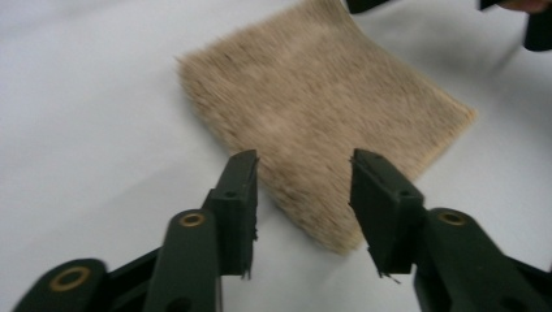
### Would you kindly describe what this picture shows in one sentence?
Two black gripper fingers are in the foreground over a white surface, with a tan, fluffy piece of fabric lying beyond them and parts of another dark device at the top right.

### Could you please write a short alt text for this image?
A fuzzy tan piece of cloth lies on a white surface in front of black gripper fingers.

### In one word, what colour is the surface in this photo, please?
White

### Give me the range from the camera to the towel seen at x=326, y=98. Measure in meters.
0.164 m or so.

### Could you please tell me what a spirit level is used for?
Checking whether a surface is level

